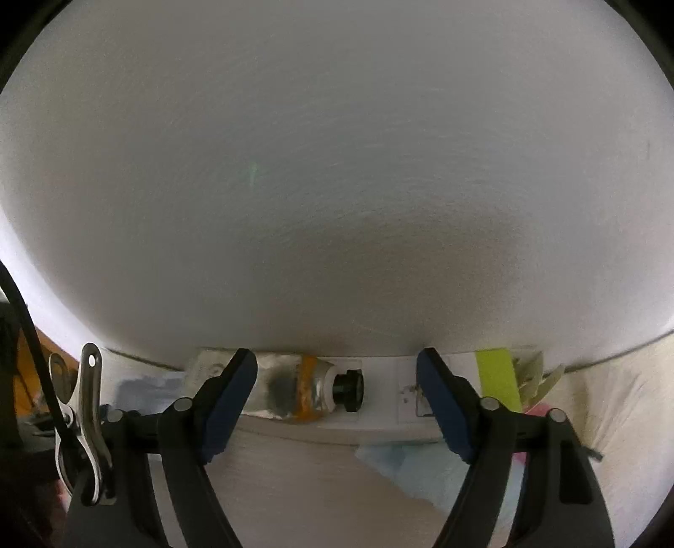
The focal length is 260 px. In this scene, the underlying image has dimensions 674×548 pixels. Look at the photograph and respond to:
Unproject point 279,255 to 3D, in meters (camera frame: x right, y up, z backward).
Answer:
(-0.021, 0.010, -0.094)

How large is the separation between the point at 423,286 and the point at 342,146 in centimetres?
6.3

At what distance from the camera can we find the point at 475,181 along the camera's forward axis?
0.210 feet

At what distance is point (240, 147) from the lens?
0.063 metres

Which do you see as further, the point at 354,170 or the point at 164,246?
the point at 164,246

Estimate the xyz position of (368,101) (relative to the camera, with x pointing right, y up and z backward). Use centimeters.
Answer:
(0.8, 4.4, -5.2)

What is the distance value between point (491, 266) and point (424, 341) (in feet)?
0.194

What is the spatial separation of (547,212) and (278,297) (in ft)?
0.376

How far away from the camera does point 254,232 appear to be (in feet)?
0.284

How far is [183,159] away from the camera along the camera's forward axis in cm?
6.5

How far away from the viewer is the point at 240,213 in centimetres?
8.1

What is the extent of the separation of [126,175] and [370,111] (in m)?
0.088

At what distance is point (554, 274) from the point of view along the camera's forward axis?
86mm

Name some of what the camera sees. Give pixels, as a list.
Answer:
- crumpled metal paint tube (286, 388)
- white box (379, 417)
- black cap (349, 390)

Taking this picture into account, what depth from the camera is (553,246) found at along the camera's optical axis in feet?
0.250

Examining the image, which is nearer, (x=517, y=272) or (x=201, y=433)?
(x=201, y=433)

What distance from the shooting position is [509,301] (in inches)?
4.04

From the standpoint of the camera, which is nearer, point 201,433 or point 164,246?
point 201,433
